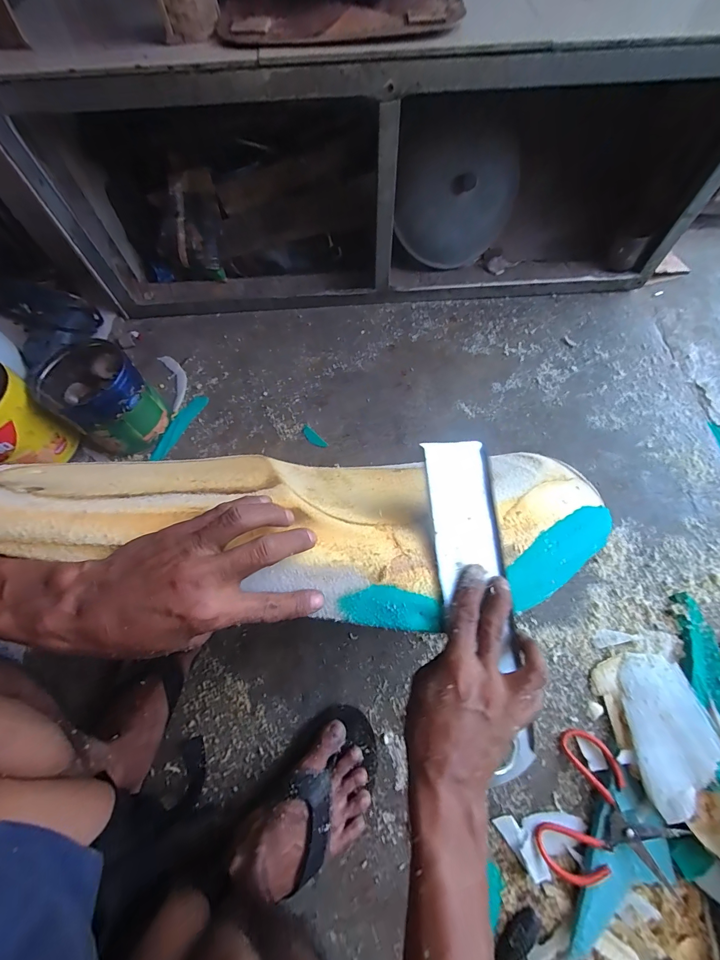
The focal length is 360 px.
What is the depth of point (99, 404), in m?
0.598
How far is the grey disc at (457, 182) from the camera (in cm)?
73.2
